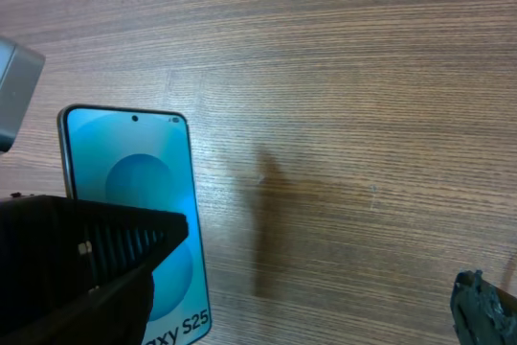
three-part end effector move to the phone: left: 9.4 cm, up: 1.2 cm, forward: 8.0 cm
